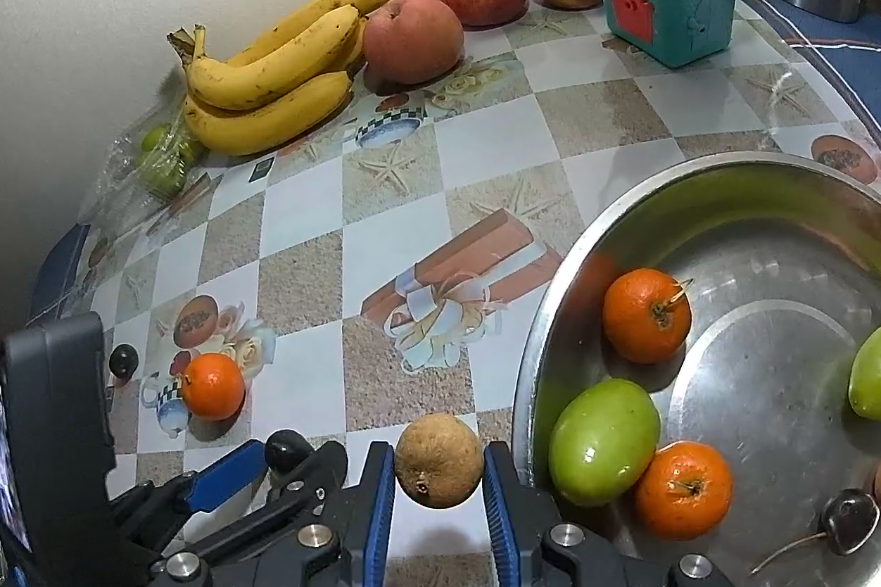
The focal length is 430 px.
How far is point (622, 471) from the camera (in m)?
0.121
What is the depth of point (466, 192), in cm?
22.5
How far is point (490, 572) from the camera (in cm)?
16.3
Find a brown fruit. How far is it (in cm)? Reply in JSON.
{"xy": [440, 460], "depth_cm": 11.2}
